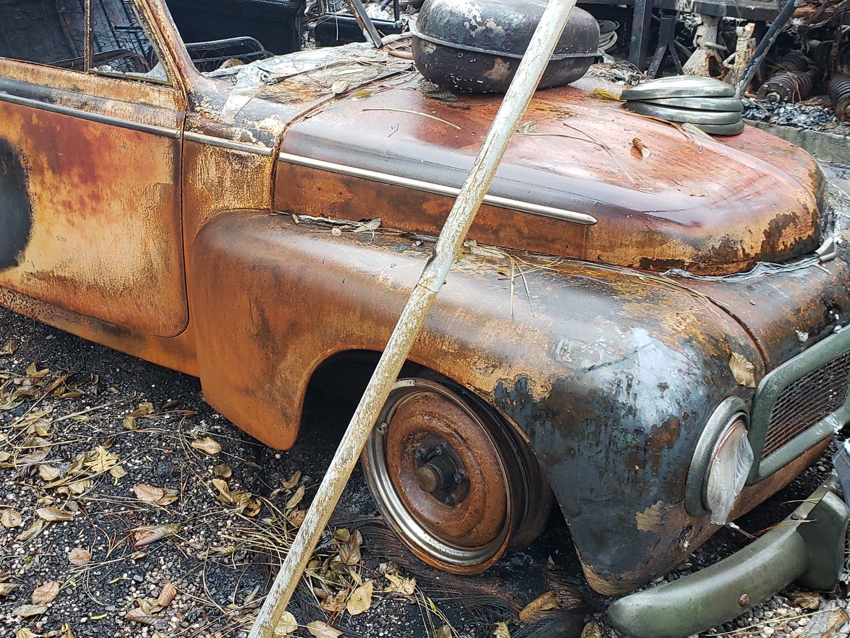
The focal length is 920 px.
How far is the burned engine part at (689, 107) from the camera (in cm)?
285.7
